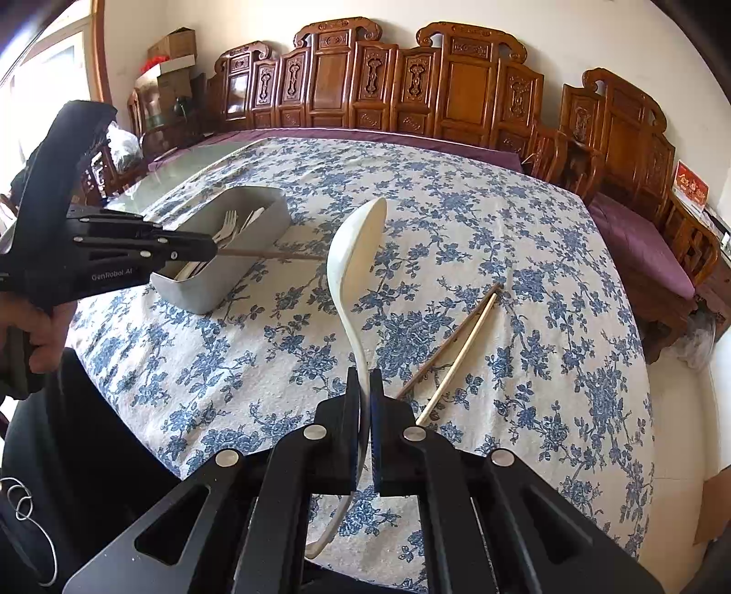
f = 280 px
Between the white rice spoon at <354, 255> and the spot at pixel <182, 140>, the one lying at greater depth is the spot at pixel <182, 140>.
